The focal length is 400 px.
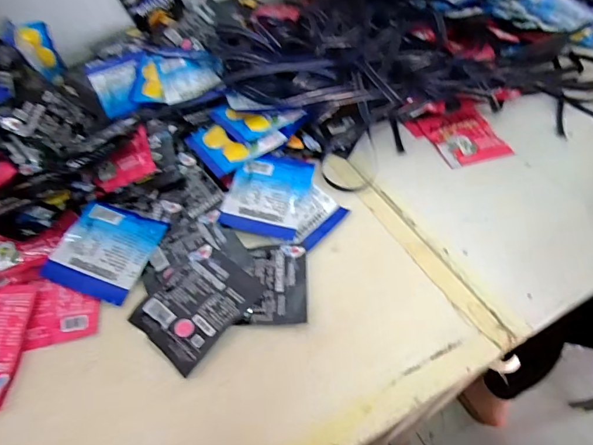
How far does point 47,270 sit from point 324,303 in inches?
10.91

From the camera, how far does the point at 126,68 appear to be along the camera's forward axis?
0.572m

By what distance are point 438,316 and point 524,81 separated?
0.407 m

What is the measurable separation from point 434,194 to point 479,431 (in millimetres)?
778

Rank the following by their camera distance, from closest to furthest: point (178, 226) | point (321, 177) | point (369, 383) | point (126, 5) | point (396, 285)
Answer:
1. point (369, 383)
2. point (396, 285)
3. point (178, 226)
4. point (321, 177)
5. point (126, 5)

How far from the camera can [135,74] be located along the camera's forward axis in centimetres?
56.3

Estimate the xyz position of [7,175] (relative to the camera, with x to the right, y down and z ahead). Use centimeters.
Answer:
(-33.2, -5.4, 44.4)

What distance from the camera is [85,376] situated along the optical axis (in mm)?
350

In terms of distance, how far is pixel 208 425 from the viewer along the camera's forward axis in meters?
0.325

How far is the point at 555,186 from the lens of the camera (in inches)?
18.92

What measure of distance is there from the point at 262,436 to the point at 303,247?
0.178m

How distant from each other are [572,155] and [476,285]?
25.4cm

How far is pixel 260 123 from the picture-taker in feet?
1.592

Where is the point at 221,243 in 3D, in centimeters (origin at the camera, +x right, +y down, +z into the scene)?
(-8.0, 2.3, 42.0)

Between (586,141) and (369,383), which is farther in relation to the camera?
(586,141)

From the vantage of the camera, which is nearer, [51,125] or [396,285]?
[396,285]

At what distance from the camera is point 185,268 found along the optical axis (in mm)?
397

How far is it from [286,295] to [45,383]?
228 mm

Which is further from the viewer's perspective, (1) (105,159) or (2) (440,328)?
(1) (105,159)

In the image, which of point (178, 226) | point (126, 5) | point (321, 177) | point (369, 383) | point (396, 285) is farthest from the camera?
point (126, 5)

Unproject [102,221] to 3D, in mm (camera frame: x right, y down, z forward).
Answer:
(-210, -1, 422)

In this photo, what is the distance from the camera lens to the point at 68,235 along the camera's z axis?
40.7cm

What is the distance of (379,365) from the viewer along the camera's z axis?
34.6 cm
